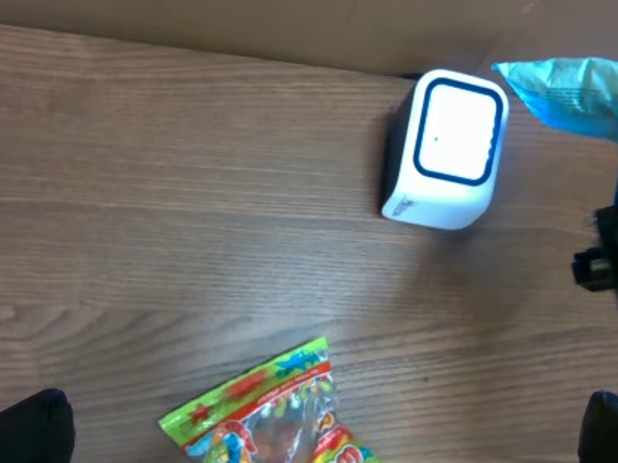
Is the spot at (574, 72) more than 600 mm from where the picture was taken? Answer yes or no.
No
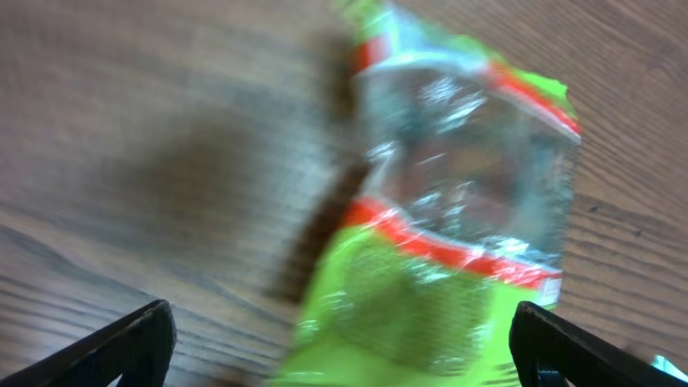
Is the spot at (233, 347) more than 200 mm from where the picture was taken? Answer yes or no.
No
